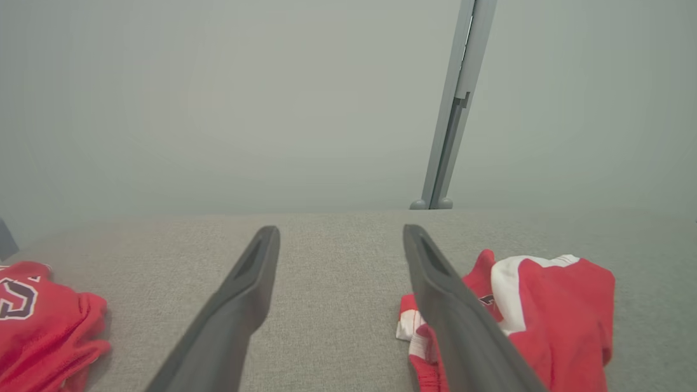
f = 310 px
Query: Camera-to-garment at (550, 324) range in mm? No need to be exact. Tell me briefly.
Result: 197 millimetres.
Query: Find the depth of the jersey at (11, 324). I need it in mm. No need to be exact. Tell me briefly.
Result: Looks like 192 millimetres.
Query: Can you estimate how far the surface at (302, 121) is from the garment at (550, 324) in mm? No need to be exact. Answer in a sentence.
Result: I'd say 568 millimetres.
